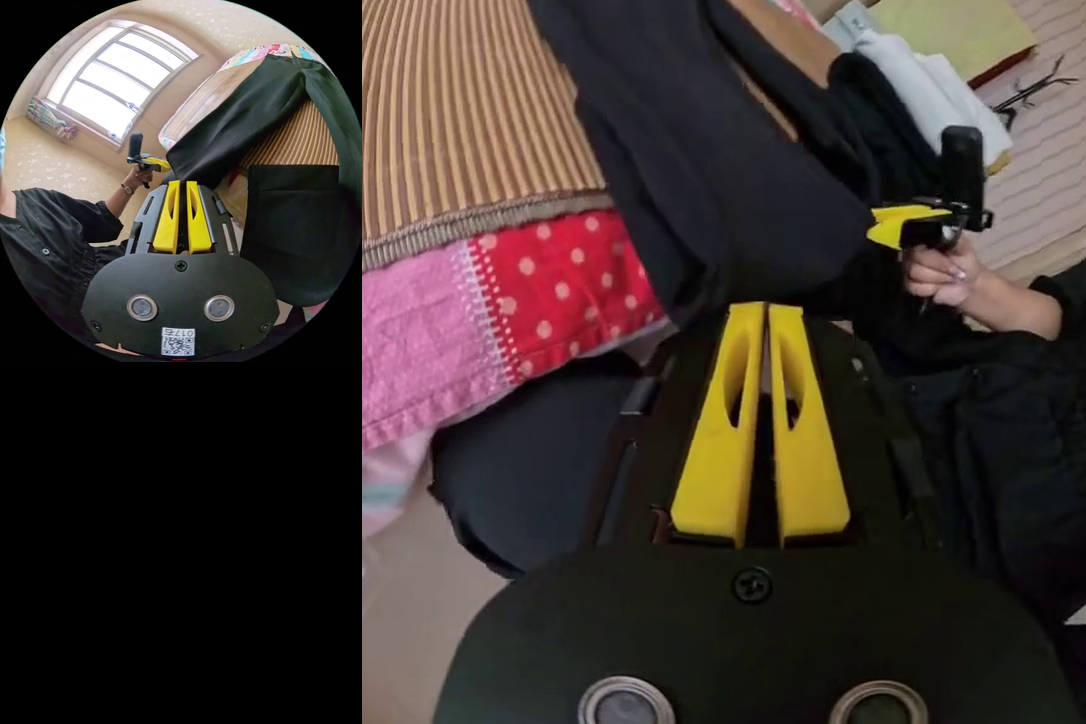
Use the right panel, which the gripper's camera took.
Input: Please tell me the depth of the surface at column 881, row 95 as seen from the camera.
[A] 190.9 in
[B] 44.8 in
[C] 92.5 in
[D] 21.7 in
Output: D
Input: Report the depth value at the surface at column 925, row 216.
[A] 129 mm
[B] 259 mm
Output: B
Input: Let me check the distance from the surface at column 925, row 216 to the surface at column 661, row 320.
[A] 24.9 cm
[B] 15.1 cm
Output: A
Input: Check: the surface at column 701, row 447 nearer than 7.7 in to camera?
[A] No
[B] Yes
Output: B
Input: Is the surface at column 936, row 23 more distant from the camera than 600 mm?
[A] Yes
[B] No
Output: A
